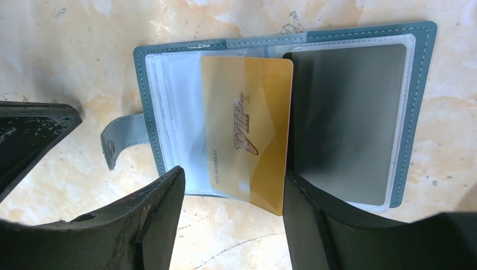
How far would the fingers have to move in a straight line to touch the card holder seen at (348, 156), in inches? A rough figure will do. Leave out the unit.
3

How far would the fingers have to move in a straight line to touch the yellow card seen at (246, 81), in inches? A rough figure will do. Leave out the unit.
2

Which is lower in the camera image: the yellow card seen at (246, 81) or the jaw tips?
the jaw tips

